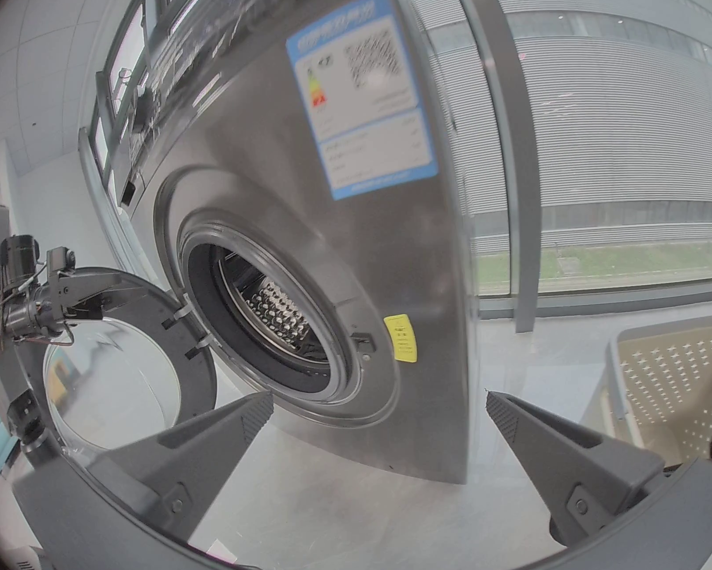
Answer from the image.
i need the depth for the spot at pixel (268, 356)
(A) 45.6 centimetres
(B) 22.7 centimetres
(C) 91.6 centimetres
(A)
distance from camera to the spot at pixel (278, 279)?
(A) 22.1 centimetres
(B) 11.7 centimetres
(A)
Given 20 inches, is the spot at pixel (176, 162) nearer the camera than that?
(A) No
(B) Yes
(B)
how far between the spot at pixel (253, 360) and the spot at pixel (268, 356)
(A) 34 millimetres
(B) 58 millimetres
(A)
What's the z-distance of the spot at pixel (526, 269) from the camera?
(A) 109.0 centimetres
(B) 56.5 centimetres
(B)
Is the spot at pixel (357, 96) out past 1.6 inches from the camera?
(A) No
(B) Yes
(B)
